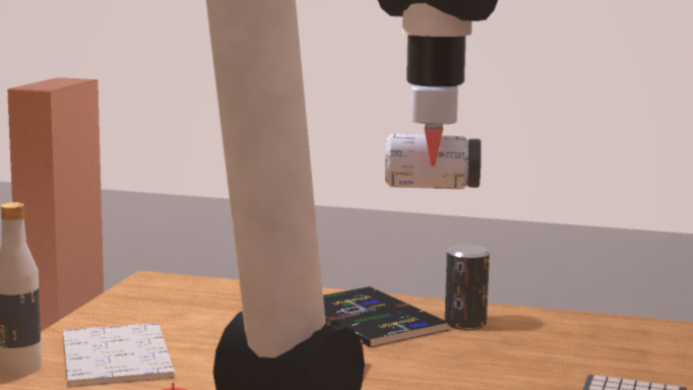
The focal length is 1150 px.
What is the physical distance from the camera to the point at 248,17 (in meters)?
1.020

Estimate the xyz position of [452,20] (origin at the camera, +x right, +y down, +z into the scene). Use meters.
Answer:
(0.121, -0.199, 1.313)

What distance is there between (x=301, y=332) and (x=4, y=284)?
1.905ft

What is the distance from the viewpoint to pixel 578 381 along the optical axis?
1.582 meters

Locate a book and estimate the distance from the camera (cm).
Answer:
[116,354], 162.8 cm

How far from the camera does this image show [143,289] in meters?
1.959

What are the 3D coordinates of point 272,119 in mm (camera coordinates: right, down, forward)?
(-67, -69, 1055)

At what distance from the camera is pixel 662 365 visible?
1.646 meters

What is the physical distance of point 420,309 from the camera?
183.5 centimetres

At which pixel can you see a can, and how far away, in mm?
(466, 286), 1761 mm

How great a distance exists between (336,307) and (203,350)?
255 millimetres

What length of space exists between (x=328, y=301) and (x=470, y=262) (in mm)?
257

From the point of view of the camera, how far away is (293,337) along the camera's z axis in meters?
1.132

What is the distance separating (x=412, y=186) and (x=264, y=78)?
38.5 centimetres

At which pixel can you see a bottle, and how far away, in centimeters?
[16, 299], 154.9 centimeters

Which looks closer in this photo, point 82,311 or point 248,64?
point 248,64

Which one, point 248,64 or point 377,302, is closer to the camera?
point 248,64

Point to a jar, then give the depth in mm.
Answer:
(419,169), 1360 mm

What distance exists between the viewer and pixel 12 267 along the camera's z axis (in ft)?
5.065

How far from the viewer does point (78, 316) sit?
182.0 centimetres

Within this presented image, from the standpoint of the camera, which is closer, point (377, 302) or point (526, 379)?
point (526, 379)
